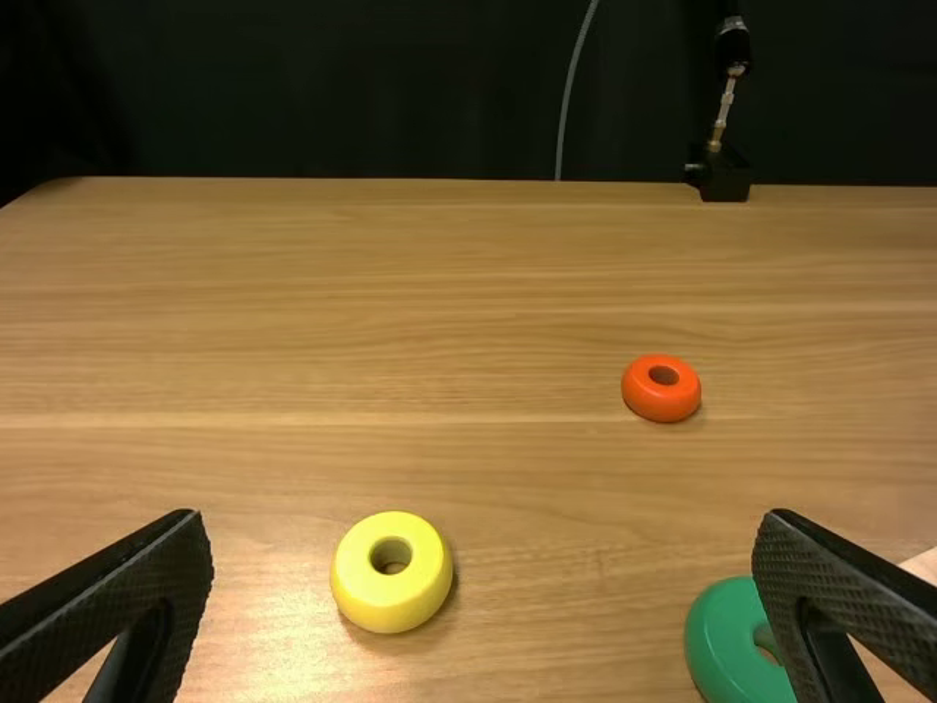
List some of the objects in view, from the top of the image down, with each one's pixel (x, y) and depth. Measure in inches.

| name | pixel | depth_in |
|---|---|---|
| orange ring | [658, 387] | 12.3 |
| yellow ring | [375, 601] | 8.3 |
| green ring | [723, 626] | 8.1 |

